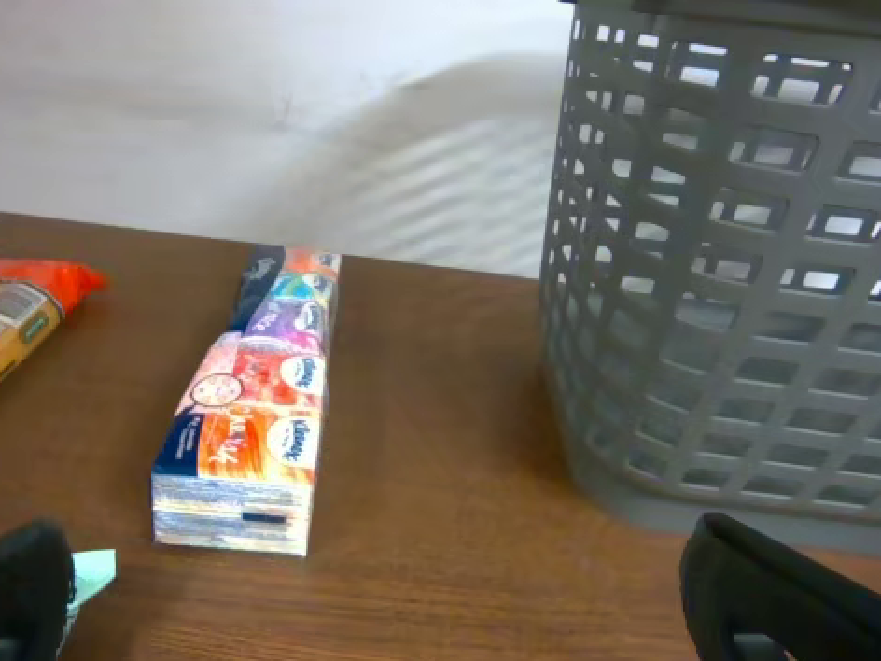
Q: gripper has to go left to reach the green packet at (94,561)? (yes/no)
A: Yes
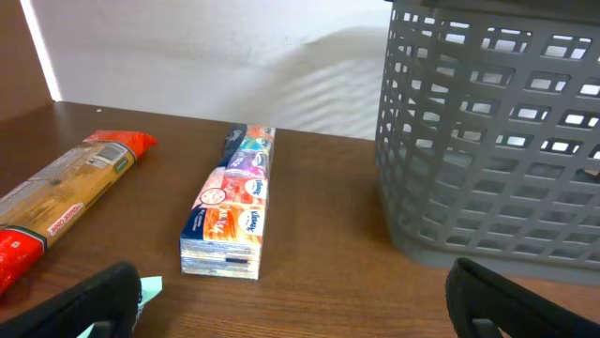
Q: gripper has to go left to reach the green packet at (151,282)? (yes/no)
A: Yes
